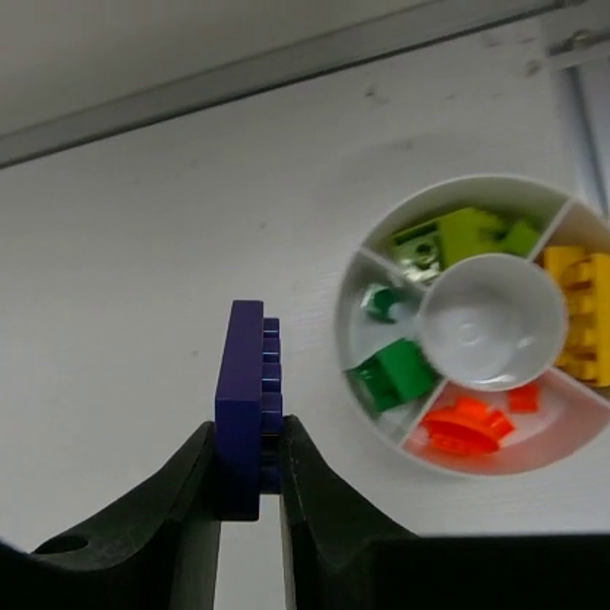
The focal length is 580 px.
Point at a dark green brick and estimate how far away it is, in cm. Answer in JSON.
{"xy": [394, 372], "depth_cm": 31.1}
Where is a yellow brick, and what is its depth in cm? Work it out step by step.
Pixel: (596, 310)
Endpoints: (599, 253), (607, 385)
Apparent size = sqrt((607 - 599)^2 + (385 - 253)^2) = 132 px
Physical size: about 6.2 cm
Depth = focal length * physical size / apparent size = 580 * 6.2 / 132 = 27.2 cm
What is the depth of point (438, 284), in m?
0.261
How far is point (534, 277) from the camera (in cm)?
25.8
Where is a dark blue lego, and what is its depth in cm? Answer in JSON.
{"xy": [243, 395], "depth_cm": 13.5}
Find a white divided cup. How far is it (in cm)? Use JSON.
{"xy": [490, 441], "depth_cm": 31.0}
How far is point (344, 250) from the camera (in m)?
0.392
